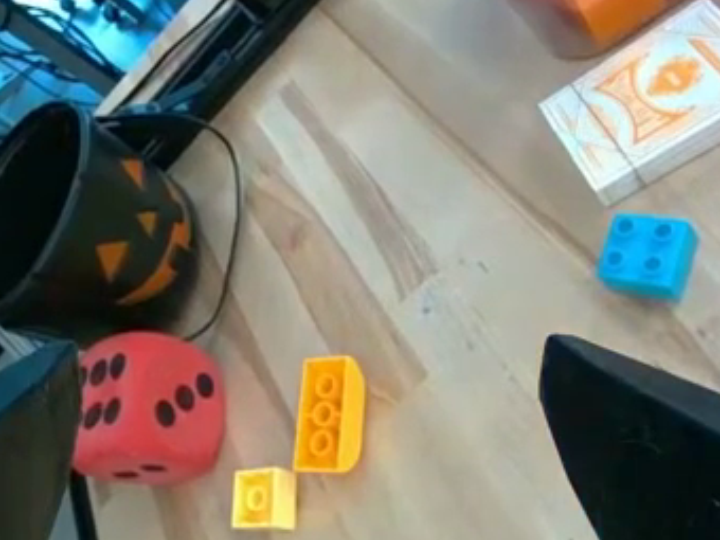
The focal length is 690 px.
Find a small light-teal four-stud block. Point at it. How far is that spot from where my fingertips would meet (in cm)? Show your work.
Where the fingertips would meet: at (328, 376), depth ≈ 10.9 cm
Small light-teal four-stud block: at (653, 242), depth ≈ 30.5 cm
Ahead = object depth - fingertip depth = 30.5 - 10.9 = 19.6 cm
Right of the fingertips ≈ 16.4 cm
Down from the fingertips ≈ -2.6 cm
Distance = sqrt(ahead^2 + right^2 + down^2) = sqrt(19.6^2 + 16.4^2 + (-2.6)^2) = 25.7 cm
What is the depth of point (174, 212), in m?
0.509
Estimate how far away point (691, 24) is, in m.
0.333
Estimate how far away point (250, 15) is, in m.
0.602
